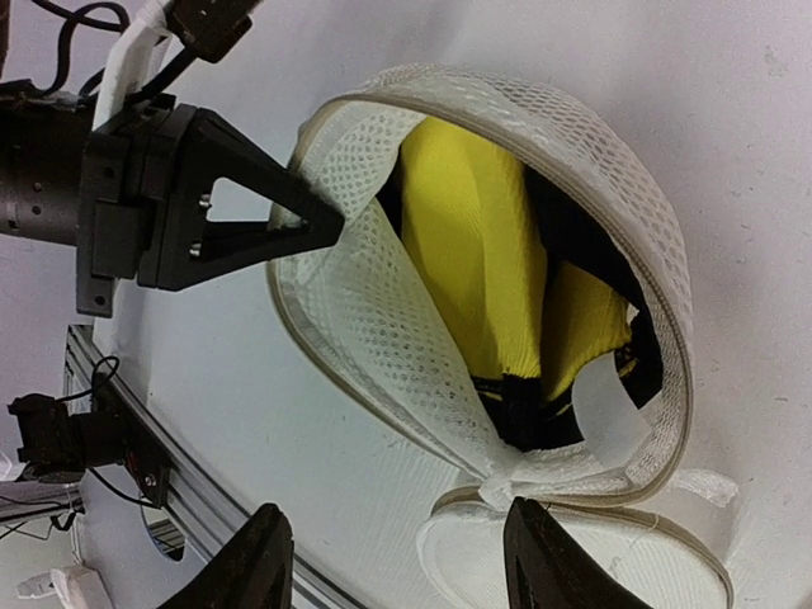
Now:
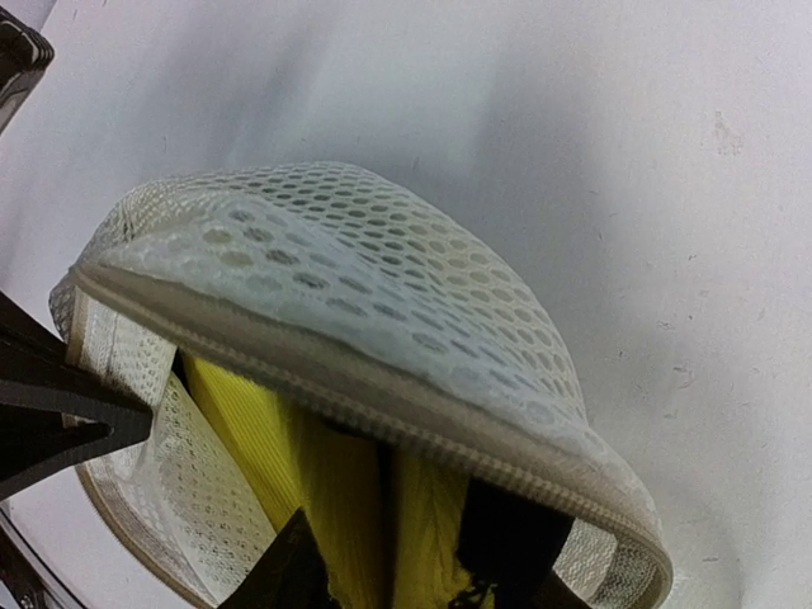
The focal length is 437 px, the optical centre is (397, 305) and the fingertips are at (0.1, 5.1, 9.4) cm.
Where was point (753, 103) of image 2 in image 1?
[795, 39]
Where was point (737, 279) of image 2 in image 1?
[787, 164]
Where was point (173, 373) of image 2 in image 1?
[379, 194]
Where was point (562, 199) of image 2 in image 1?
[656, 103]
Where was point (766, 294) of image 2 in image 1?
[811, 177]
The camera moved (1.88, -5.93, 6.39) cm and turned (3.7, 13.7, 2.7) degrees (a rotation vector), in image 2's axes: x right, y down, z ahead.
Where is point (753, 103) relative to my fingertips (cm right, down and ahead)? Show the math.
In image 1: (795, 39)
Lens distortion: too large to triangulate
Estimated depth ≈ 13.4 cm
Right of the camera ≈ 15.8 cm
Down from the camera ≈ -9.0 cm
From the fingertips = (right, down, depth) − fingertips = (15.8, -9.0, 13.4) − (0.1, 5.1, 9.4) = (15.7, -14.1, 4.0) cm
Between the fingers? no
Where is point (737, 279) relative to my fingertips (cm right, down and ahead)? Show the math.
In image 1: (787, 164)
Lens distortion: too large to triangulate
Estimated depth ≈ 13.7 cm
Right of the camera ≈ 13.5 cm
Down from the camera ≈ -1.0 cm
From the fingertips = (right, down, depth) − fingertips = (13.5, -1.0, 13.7) − (0.1, 5.1, 9.4) = (13.4, -6.1, 4.3) cm
Between the fingers? no
